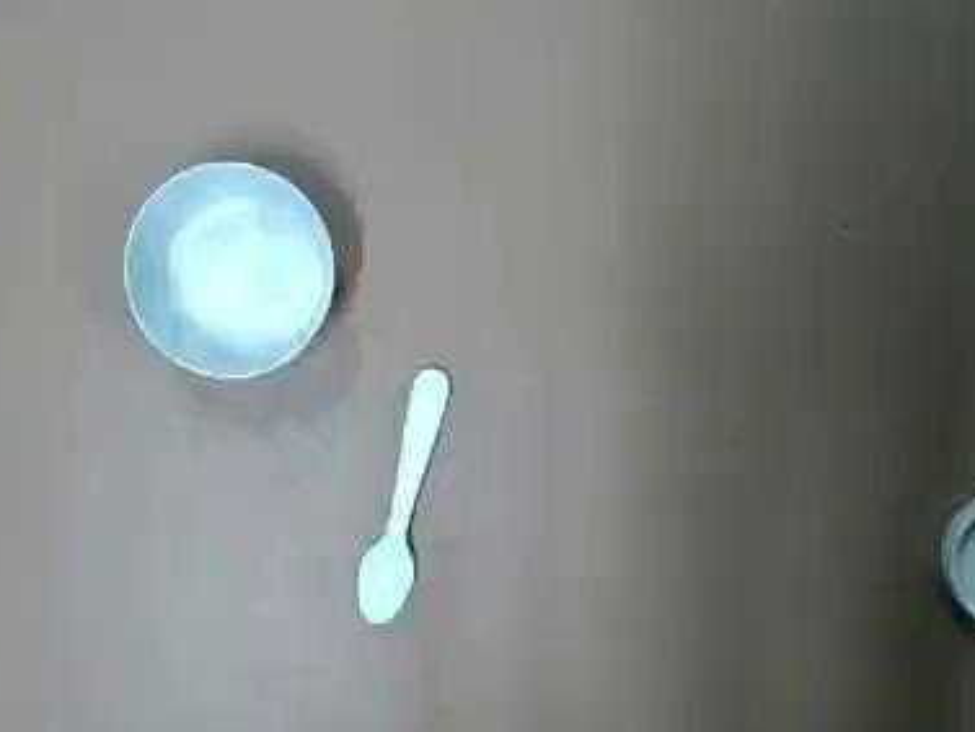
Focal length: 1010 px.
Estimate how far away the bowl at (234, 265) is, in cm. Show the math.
Actual size ~ 12.3 cm
Opposite edges: (230, 161), (230, 378)
Apparent size = 378 - 161 = 217 px
Distance = focal length * actual size / apparent size = 1010 * 12.3 / 217 = 57.2 cm
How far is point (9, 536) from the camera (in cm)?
64.1
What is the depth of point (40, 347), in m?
0.622
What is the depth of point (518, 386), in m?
0.607
